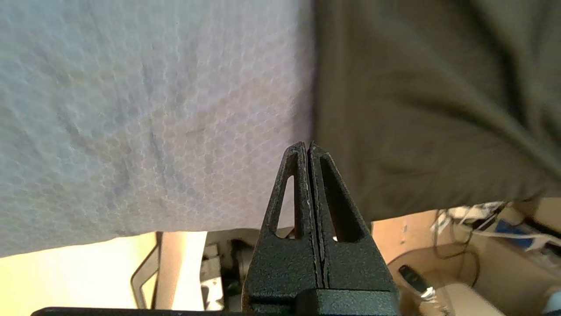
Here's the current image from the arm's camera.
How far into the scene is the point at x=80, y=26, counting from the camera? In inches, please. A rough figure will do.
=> 5 inches.
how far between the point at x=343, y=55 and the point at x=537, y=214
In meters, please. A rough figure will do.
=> 1.64 meters.
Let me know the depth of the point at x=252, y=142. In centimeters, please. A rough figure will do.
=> 20 centimeters.
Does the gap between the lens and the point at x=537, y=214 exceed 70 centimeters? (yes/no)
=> Yes.
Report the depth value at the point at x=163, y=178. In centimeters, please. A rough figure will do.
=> 18 centimeters.
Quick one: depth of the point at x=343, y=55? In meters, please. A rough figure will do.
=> 0.18 meters.
